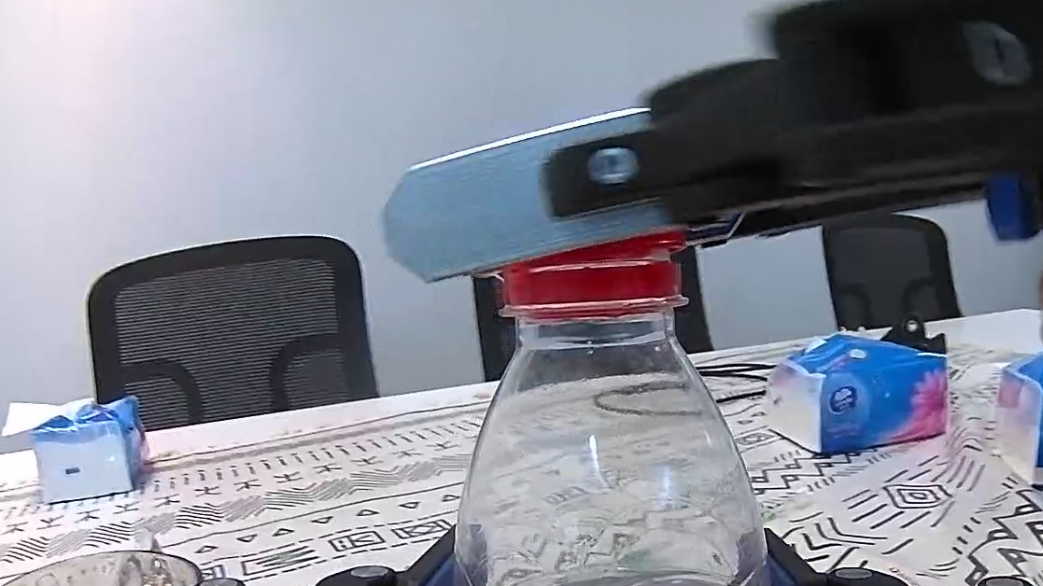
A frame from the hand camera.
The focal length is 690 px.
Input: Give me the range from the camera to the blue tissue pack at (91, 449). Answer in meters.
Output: The distance from the camera to the blue tissue pack at (91, 449) is 0.519 m.
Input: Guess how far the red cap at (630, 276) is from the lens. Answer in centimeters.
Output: In camera coordinates, the red cap at (630, 276) has a depth of 11.3 cm.
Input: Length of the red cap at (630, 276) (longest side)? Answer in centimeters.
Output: The estimated length of the red cap at (630, 276) is 3.0 cm.
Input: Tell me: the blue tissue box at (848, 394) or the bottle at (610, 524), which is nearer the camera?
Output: In this photo, of the blue tissue box at (848, 394) and the bottle at (610, 524), the one closer to the camera is the bottle.
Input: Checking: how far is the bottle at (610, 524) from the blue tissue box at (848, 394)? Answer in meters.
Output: The actual distance between the bottle at (610, 524) and the blue tissue box at (848, 394) is close to 0.479 m.
